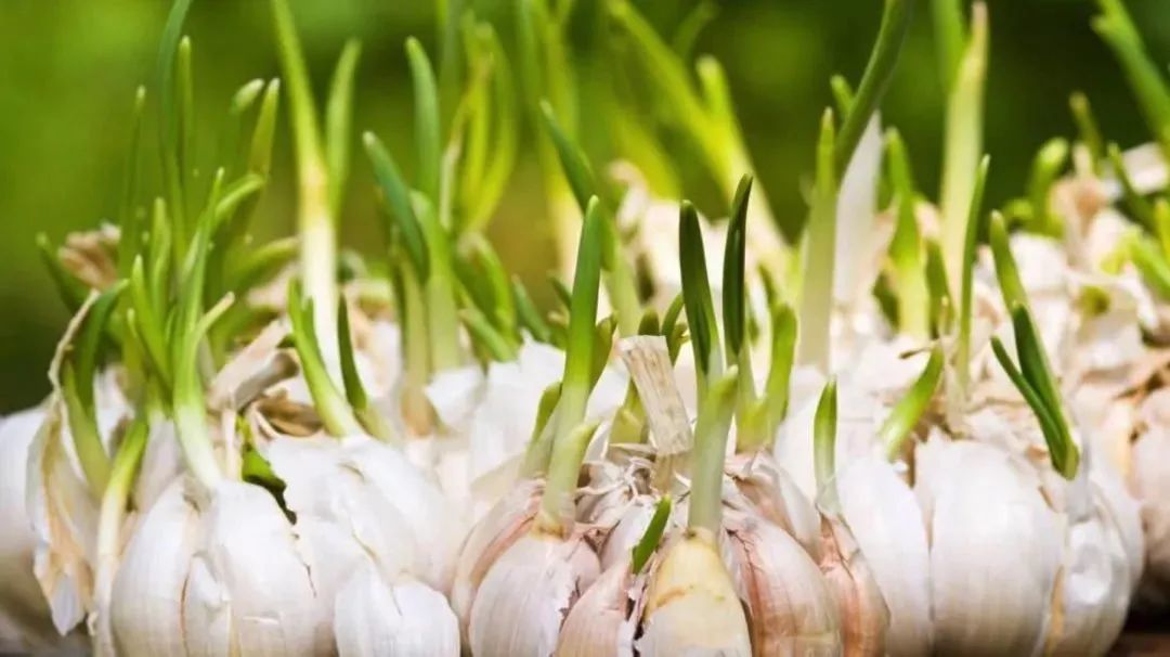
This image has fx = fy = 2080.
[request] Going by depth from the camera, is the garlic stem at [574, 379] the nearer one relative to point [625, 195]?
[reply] Yep
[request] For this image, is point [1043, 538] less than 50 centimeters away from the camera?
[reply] Yep
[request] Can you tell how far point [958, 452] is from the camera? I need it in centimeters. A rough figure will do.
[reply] 29 centimeters
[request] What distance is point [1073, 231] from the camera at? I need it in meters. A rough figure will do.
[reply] 0.35 meters
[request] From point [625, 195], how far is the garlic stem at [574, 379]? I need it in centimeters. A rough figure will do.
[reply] 11 centimeters
